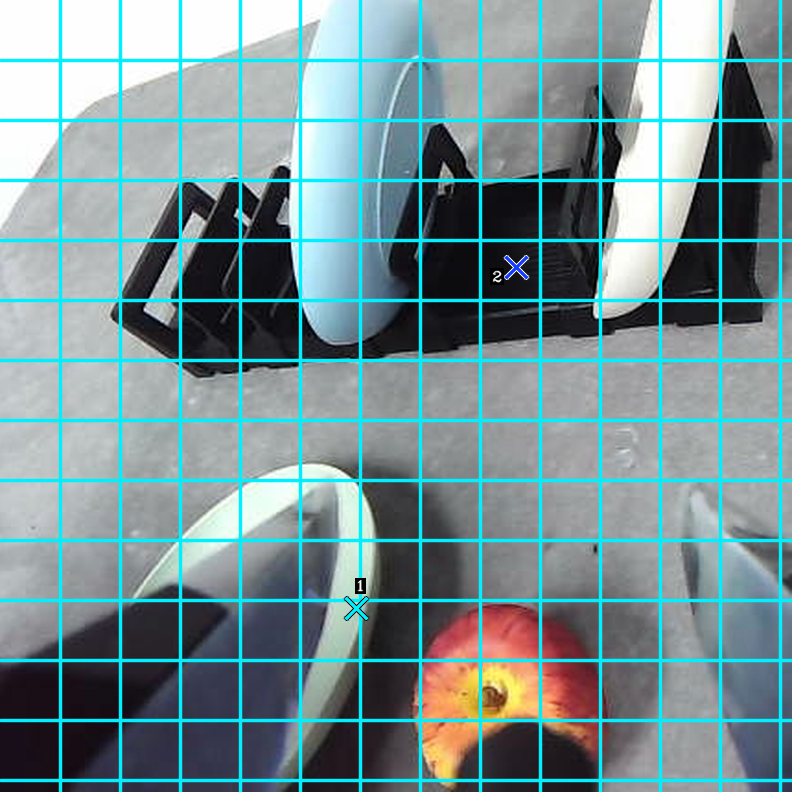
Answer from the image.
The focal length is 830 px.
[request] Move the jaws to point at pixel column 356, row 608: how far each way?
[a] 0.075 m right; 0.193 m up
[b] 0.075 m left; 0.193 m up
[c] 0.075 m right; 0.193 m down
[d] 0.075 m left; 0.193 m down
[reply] d
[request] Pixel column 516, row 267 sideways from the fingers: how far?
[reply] 0.004 m right
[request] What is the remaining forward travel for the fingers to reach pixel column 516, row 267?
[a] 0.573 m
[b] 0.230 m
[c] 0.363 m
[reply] c
